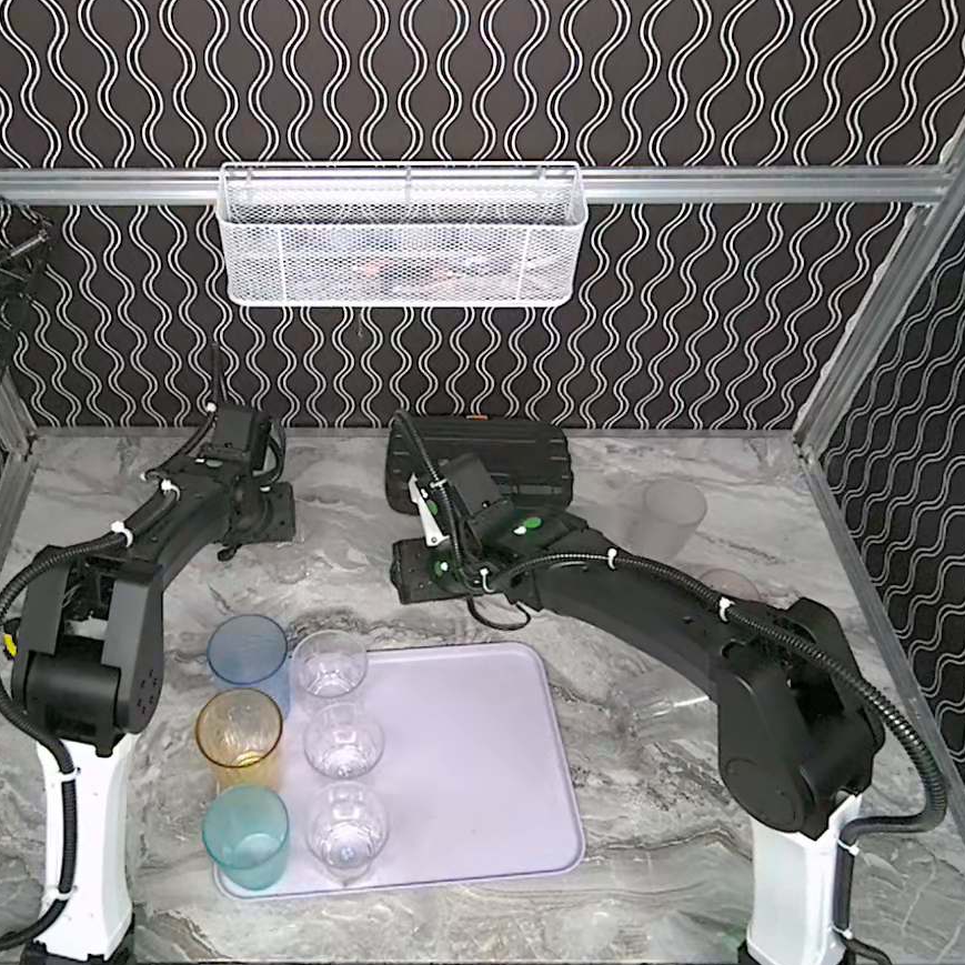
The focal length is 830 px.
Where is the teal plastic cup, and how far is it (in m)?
(247, 833), 0.853 m
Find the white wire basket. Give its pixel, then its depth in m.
(307, 233), 1.298 m
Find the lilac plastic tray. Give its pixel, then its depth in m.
(476, 782), 0.896 m
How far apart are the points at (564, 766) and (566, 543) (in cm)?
34.4
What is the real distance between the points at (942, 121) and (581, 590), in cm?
73.5
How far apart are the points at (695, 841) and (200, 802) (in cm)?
52.2
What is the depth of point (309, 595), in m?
1.05
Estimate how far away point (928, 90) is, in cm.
88.3
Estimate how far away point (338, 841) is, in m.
0.85
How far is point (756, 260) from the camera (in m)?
1.05
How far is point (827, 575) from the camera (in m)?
1.07
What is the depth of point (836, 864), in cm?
57.9
